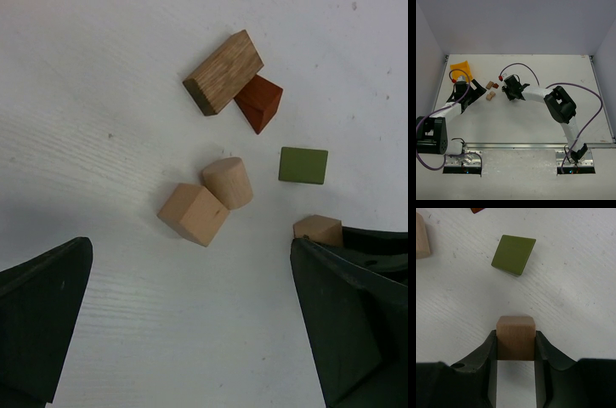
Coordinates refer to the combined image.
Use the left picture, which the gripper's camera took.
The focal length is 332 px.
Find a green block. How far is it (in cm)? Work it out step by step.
Pixel: (303, 165)
Endpoints: (279, 163), (325, 167)
Size in the image = √((325 − 279)² + (167 − 163)²) = 46 px
Actual size ≈ 3.9 cm
Depth = focal length × actual size ÷ size in the image = 332 × 3.9 ÷ 46 = 28.1 cm
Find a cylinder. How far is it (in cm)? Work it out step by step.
Pixel: (228, 182)
Endpoints: (218, 160), (235, 209)
Size in the image = √((235 − 218)² + (209 − 160)²) = 52 px
Actual size ≈ 3.7 cm
Depth = focal length × actual size ÷ size in the image = 332 × 3.7 ÷ 52 = 23.6 cm
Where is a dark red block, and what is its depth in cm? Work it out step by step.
Pixel: (262, 102)
Endpoints: (245, 117), (275, 84)
Size in the image = √((275 − 245)² + (117 − 84)²) = 45 px
Actual size ≈ 3.3 cm
Depth = focal length × actual size ÷ size in the image = 332 × 3.3 ÷ 45 = 24.3 cm
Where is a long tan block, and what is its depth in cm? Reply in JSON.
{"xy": [223, 72], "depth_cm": 22.4}
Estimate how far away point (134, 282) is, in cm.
21.9
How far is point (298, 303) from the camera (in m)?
0.322
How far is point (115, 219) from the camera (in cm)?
20.7
